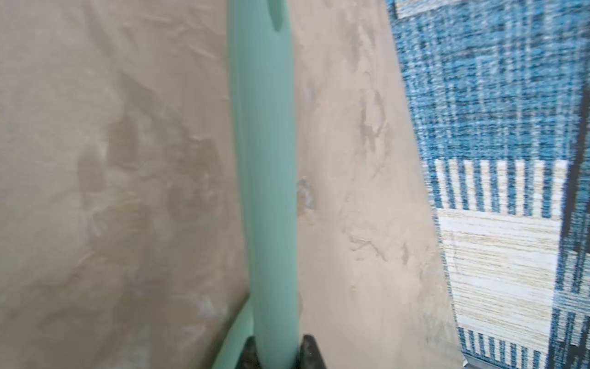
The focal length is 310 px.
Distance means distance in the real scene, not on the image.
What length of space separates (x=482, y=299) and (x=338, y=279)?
35.3cm

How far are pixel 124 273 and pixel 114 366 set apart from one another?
28mm

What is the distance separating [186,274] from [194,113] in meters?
0.057

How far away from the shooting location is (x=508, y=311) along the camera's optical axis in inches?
17.33

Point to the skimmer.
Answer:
[264, 140]

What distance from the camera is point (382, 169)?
24.5 centimetres

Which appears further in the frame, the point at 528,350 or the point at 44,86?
the point at 528,350

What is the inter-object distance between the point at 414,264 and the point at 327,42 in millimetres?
232

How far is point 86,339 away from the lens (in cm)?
9.1

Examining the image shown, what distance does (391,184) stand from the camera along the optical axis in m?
0.262

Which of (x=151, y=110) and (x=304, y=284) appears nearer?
(x=151, y=110)

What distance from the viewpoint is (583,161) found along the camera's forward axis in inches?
10.60

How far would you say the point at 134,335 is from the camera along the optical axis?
10.2 centimetres

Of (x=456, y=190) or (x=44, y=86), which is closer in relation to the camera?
(x=44, y=86)

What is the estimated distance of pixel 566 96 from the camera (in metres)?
0.244

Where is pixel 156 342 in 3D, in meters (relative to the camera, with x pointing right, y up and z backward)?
(-0.050, -0.053, -0.108)

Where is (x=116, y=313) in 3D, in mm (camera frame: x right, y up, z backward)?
(-58, -39, -97)

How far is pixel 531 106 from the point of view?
0.854 ft

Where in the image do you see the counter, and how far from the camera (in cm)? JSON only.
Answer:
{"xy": [11, 150], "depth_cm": 7.4}
